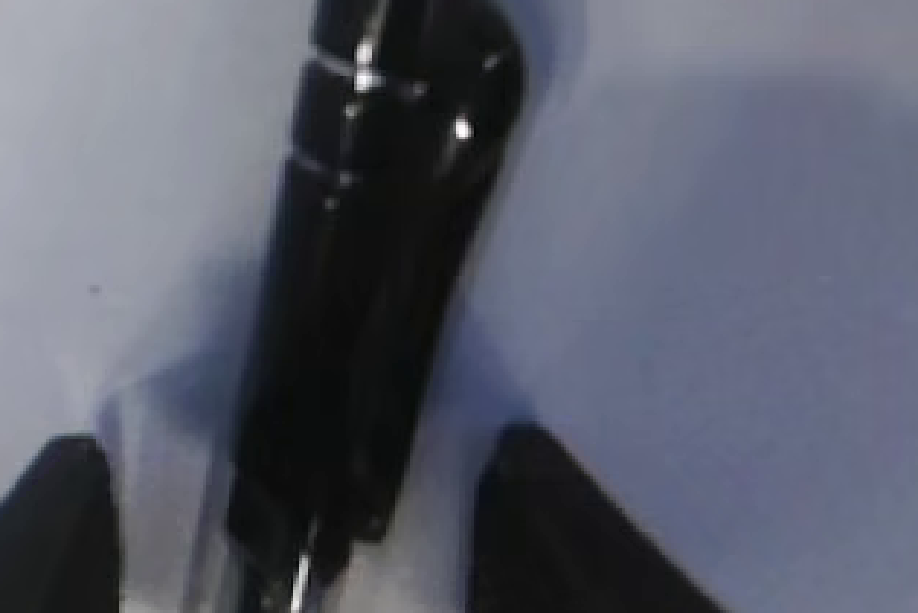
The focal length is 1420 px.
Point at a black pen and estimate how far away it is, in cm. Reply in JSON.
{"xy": [413, 82], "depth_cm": 10.0}
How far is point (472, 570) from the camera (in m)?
0.116
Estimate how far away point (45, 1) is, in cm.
11.1
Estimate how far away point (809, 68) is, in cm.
10.5
